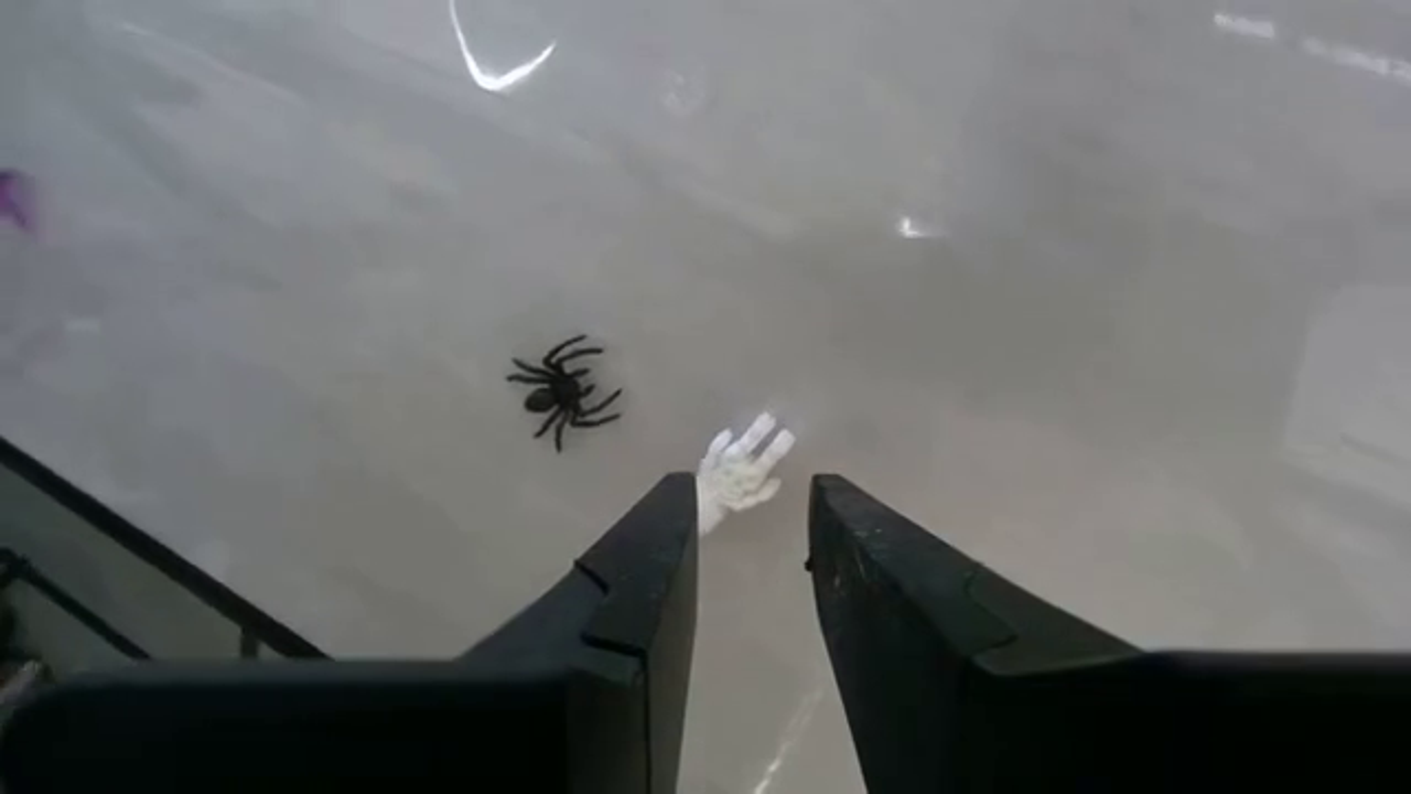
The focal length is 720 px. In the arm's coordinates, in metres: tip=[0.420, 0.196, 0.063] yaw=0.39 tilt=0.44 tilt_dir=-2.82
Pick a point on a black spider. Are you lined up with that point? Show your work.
Black spider: at (567, 391)
Going straight down, the gripper lands at: (864, 403)
Error right in the image ≈ -0.078 m
Error up in the image ≈ -0.007 m
Image right, in the arm's axes = (cos(yaw), sin(yaw)) = (cos(0.39), sin(0.39)) = (0.925, 0.380)
Image up, in the arm's axes = (-sin(yaw), cos(yaw)) = (-0.380, 0.925)
Move = error right × image right + error up × image up = -0.078 × (0.925, 0.380) + (-0.007) × (-0.380, 0.925) = (-0.069, -0.036) m
Goal = tip + move = (0.420, 0.196) + (-0.069, -0.036) = (0.351, 0.160) m
Distance to move = √((-0.069)² + (-0.036)²) = 0.078 m
Lined up (within 0.02 m)? 0.078 ≥ 0.02, so no
